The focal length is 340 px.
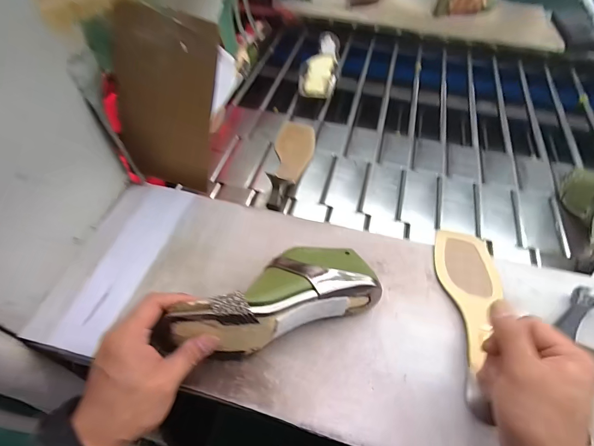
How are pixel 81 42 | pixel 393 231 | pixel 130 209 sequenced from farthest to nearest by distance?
pixel 393 231
pixel 130 209
pixel 81 42

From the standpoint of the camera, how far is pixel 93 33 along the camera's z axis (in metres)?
0.381

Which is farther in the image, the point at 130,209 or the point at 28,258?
the point at 130,209

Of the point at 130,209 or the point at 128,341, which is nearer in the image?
the point at 128,341

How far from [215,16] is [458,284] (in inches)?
18.16

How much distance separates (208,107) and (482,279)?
0.408 meters

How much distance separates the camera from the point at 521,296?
0.421 metres

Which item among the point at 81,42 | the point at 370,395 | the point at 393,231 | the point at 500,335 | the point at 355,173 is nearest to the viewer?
the point at 500,335

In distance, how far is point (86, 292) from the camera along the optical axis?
406 mm

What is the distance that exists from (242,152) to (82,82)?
0.977ft

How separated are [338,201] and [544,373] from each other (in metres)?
0.373

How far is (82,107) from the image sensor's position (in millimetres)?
397

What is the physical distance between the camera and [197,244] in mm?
457

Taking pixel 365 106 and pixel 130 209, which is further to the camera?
pixel 365 106

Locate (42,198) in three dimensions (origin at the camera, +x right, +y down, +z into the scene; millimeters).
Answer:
(-273, -27, 367)

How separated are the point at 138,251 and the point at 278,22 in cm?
78.9

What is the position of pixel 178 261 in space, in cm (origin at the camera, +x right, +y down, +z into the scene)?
(-15.2, 4.9, 43.6)

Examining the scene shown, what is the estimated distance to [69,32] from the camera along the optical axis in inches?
14.65

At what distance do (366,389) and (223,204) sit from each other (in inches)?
11.87

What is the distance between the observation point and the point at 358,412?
13.56 inches

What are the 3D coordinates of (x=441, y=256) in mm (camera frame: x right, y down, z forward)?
(190, 43, 449)

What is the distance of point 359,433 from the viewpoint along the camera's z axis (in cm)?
33.5

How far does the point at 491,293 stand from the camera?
0.413 m
